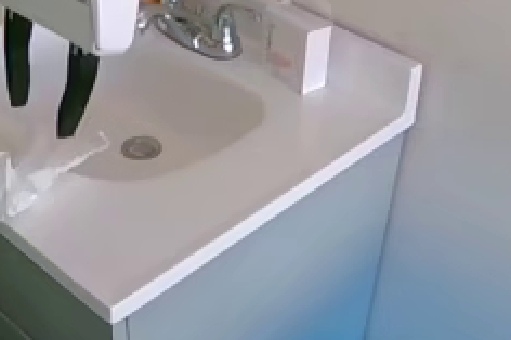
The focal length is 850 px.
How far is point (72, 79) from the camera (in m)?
0.77
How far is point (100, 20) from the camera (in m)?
0.72
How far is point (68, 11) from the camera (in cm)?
75.1
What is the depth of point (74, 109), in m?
0.79
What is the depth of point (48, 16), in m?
0.77
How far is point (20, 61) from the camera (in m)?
0.84
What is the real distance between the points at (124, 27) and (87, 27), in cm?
3.2
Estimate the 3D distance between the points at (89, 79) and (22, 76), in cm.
10.2
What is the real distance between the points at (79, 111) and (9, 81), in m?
0.10
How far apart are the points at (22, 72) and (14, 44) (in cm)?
3.0
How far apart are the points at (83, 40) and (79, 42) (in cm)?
1.9
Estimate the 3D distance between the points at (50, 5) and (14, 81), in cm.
11.1
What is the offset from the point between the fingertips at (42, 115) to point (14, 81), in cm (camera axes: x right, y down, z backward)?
-3.0, -3.5, -1.0
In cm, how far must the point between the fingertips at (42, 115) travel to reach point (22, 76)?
4.8
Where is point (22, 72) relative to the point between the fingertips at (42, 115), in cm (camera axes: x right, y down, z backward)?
-2.2, -4.4, -1.4
